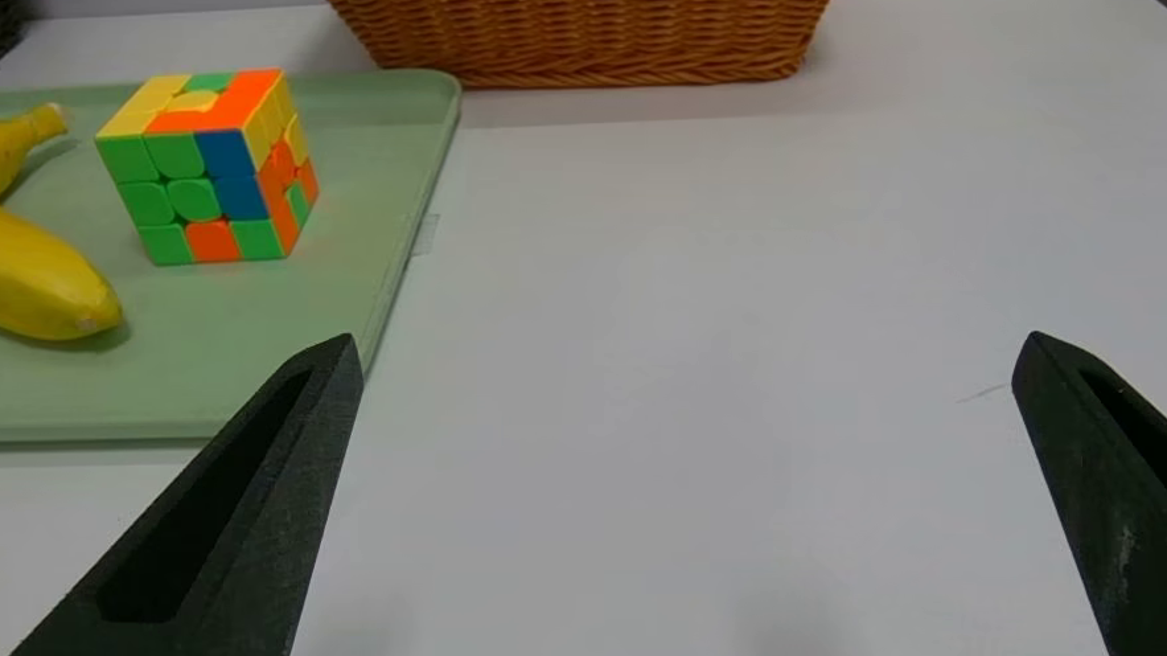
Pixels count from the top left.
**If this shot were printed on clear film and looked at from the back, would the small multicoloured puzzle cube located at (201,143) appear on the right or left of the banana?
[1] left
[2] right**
1

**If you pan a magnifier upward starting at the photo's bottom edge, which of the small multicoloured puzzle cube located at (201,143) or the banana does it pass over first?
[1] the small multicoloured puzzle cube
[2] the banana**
2

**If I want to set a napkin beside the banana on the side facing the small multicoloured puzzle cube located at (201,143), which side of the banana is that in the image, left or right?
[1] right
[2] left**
1

